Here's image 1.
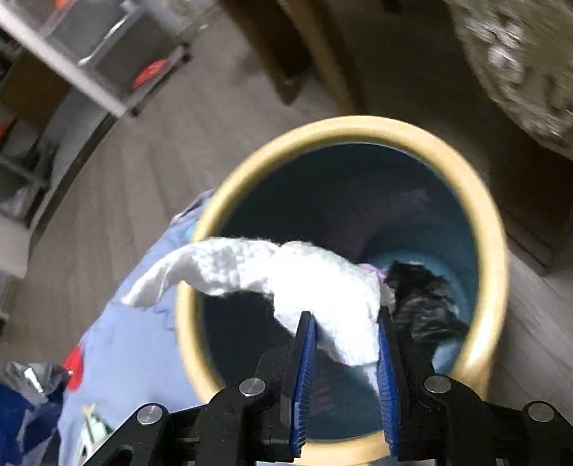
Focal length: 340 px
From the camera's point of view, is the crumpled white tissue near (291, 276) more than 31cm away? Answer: No
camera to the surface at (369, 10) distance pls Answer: The depth is 75.3cm.
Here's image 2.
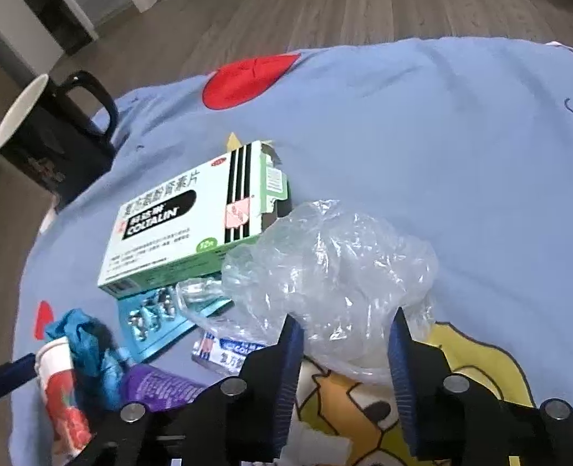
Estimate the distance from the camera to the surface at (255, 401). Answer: The depth is 7.4cm.
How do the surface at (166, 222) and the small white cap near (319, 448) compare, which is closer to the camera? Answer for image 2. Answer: I'd say the small white cap near (319, 448).
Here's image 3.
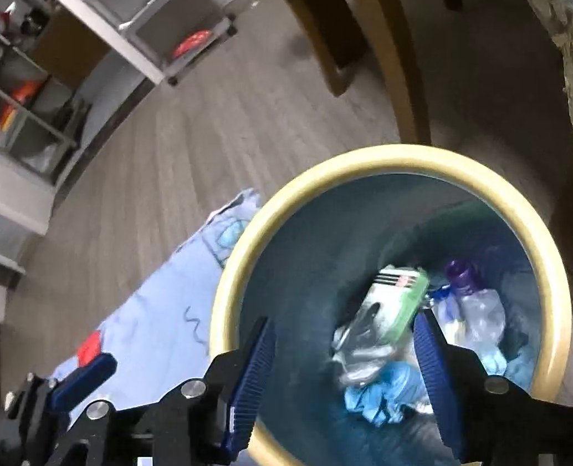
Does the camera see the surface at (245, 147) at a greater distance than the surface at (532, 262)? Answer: Yes
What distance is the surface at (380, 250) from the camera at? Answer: Estimated at 35.5cm.
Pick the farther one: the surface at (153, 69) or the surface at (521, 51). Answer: My answer is the surface at (153, 69).
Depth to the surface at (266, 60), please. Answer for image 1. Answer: The camera is 64.2cm from the surface at (266, 60).
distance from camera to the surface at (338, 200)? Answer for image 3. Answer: The camera is 28.1cm from the surface at (338, 200).
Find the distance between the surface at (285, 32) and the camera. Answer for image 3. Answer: Roughly 93.6cm.
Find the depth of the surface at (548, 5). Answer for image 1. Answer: Estimated at 7.7cm.
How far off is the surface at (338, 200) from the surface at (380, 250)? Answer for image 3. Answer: ~10.4cm
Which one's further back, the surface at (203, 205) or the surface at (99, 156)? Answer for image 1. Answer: My answer is the surface at (99, 156).
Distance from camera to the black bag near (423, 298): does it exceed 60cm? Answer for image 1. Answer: No
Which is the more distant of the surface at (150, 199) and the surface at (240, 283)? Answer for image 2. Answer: The farther one is the surface at (150, 199).
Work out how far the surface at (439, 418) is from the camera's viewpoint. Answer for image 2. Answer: 6.0cm.
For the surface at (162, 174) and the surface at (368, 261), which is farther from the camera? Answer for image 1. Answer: The surface at (162, 174) is deeper.
